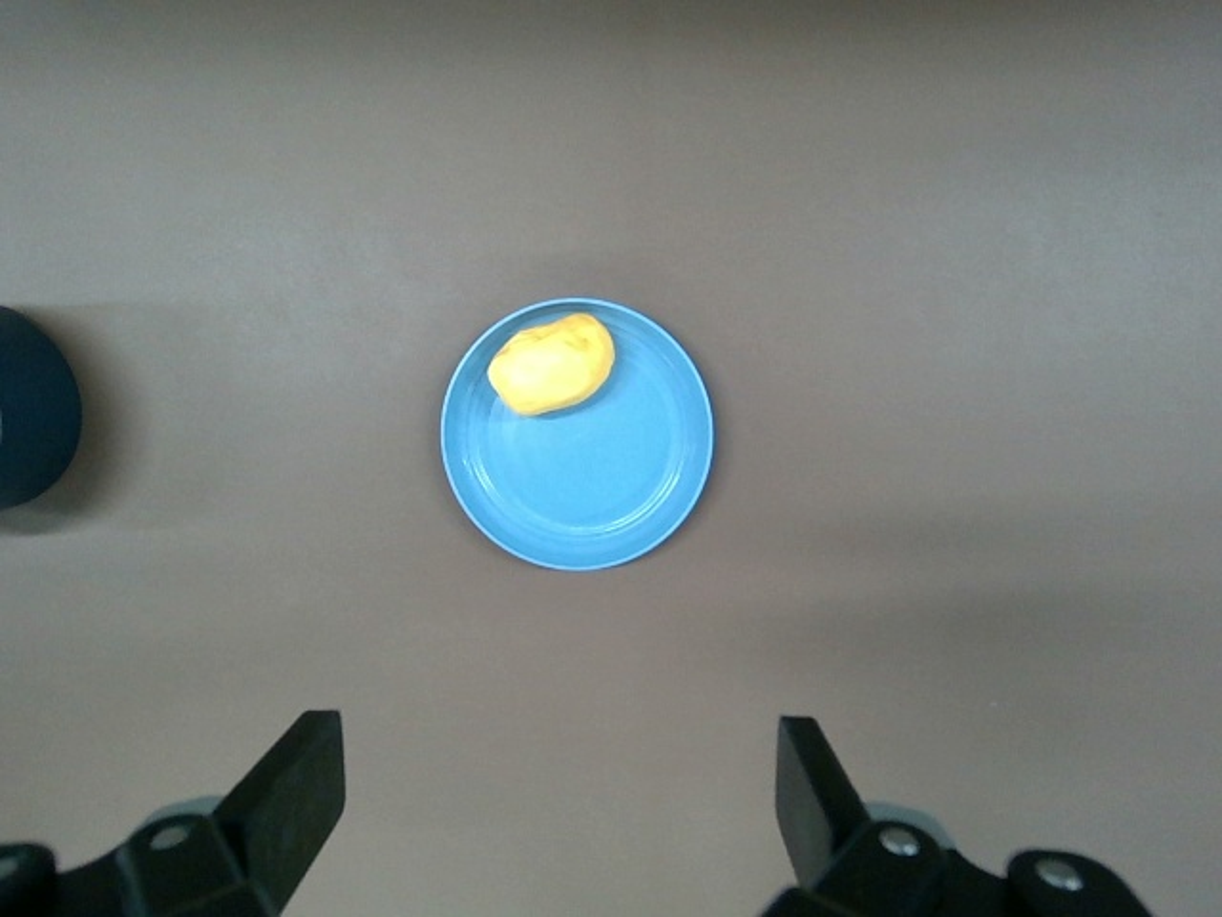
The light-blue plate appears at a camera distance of 22.0 inches.
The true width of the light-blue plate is 7.9 inches.
